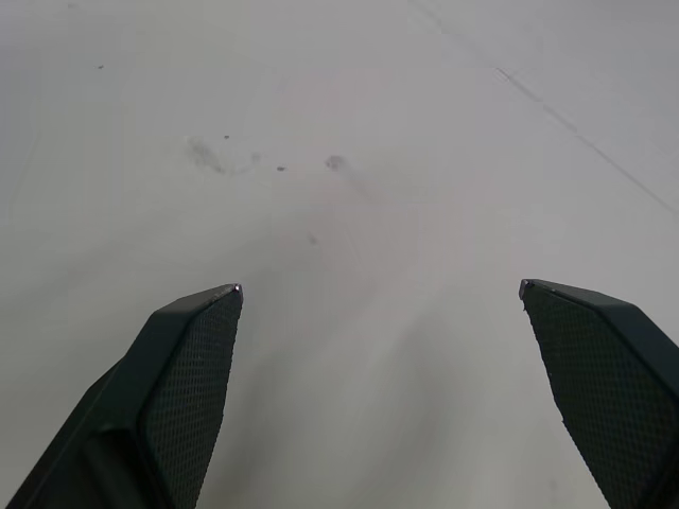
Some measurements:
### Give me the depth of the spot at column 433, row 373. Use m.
0.134 meters.

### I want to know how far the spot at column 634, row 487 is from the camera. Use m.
0.064 meters.

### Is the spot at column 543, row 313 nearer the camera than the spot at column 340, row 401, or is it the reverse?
The spot at column 543, row 313.

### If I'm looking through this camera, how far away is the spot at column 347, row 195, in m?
0.169 meters.

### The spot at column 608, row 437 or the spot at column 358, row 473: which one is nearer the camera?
The spot at column 608, row 437.

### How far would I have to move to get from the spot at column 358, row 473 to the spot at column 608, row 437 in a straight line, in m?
0.062 meters.

